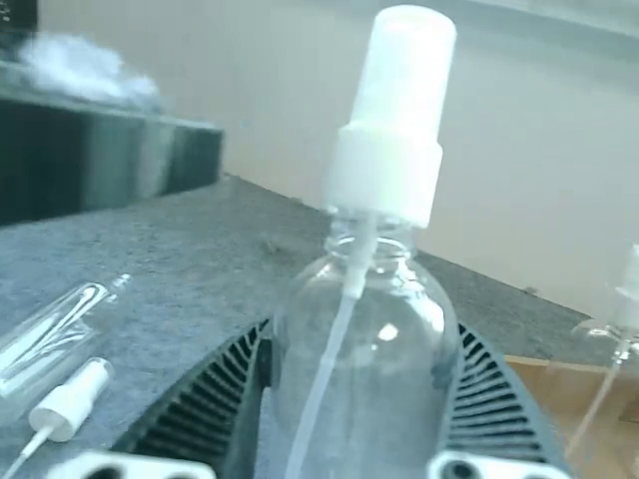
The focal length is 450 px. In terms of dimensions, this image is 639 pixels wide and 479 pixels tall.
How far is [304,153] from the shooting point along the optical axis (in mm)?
508

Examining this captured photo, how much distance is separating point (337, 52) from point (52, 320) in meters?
0.345

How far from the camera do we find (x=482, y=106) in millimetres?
412

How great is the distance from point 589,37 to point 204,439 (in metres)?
0.412

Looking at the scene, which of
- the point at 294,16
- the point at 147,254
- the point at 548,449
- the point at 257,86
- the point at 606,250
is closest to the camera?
the point at 548,449

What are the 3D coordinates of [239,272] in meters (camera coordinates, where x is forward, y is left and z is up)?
(0.379, 0.077, -0.028)

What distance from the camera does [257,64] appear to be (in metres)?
0.497

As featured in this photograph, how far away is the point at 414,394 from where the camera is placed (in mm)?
93

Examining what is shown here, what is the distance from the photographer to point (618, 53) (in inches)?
14.00

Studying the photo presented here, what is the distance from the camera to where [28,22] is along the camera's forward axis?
611mm

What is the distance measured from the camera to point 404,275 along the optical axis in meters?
0.097

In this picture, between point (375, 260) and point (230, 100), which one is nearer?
point (375, 260)

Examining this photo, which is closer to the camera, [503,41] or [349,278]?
[349,278]

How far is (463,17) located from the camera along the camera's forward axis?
0.394 m

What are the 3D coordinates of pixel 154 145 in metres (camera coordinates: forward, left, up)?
(0.120, 0.047, 0.025)

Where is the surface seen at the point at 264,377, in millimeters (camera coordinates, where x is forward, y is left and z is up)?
(106, 16, -32)

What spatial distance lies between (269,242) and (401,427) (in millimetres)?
348

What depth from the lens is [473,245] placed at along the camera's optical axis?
45.9 centimetres

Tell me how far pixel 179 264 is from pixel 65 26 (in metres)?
0.449

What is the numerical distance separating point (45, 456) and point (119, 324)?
97 millimetres

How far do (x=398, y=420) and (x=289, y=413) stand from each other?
0.087 ft

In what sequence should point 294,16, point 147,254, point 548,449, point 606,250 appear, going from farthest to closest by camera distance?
point 294,16 > point 606,250 > point 147,254 > point 548,449

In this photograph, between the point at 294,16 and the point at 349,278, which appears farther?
the point at 294,16
